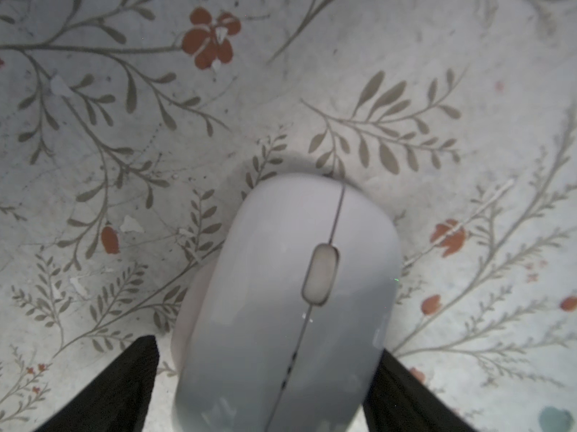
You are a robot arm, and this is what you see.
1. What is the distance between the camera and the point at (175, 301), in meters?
The depth is 0.097 meters.
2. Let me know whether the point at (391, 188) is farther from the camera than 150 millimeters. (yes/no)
no
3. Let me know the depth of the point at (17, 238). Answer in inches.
Roughly 3.5 inches from the viewpoint.
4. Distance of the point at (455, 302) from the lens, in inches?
I'd say 4.0 inches.
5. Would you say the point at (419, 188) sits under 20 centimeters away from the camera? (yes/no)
yes
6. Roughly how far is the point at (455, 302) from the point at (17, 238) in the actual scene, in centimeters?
About 17.9 centimeters.
